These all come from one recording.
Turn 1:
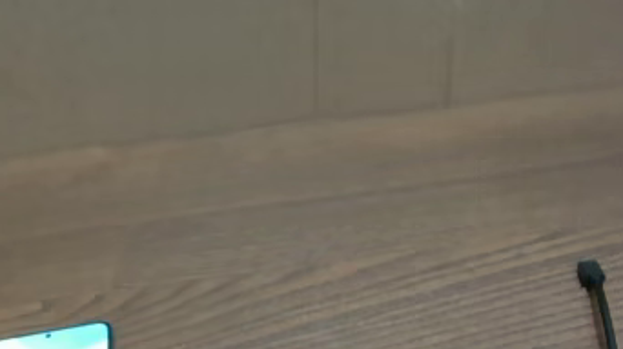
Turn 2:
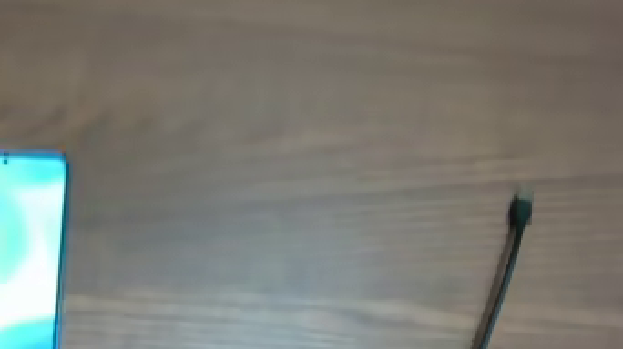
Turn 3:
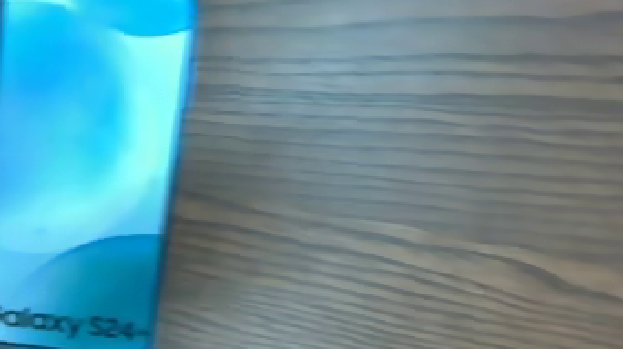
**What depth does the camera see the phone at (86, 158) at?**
23.0 cm or so.

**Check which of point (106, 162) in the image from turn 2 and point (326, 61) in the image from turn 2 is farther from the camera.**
Farther: point (326, 61) in the image from turn 2

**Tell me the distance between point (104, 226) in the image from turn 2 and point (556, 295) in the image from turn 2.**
Estimated: 29.8 cm.

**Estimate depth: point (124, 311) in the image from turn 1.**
Maybe 37.0 cm.

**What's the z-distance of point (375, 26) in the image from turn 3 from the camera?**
Looks like 25.6 cm.

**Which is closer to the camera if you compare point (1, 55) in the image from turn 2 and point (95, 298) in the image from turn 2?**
Point (95, 298) in the image from turn 2 is closer to the camera.

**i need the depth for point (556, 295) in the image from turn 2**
Close to 40.9 cm.

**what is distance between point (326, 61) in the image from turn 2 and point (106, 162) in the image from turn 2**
Just about 18.2 cm.

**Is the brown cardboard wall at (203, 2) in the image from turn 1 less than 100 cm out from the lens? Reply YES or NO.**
YES

